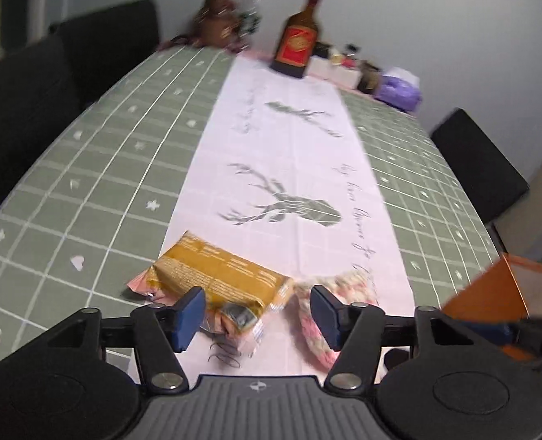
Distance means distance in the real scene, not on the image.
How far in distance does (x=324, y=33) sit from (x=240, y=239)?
0.798 meters

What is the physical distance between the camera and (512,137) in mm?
1006

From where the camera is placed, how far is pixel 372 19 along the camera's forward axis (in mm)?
756

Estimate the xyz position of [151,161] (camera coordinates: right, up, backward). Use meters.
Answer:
(-0.145, 0.071, -0.346)

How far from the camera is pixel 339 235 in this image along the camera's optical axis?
364mm

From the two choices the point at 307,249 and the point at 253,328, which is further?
the point at 307,249

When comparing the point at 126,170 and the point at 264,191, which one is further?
the point at 264,191

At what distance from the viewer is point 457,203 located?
554mm

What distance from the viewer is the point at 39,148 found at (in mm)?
304

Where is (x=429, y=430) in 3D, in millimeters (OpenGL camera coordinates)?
(30, -39, -40)

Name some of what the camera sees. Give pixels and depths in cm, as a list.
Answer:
- white deer-print runner (289,176): 41.3 cm
- yellow snack packet (215,274): 22.7 cm

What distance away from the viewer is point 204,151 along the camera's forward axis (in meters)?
0.391

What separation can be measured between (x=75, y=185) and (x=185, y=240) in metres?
0.153

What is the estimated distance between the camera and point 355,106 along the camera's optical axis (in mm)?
716

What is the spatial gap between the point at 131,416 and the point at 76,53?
52.1 cm

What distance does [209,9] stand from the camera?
67.3cm

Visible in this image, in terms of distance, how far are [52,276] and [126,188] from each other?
5.11 inches

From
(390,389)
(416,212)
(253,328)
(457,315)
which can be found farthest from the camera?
(416,212)
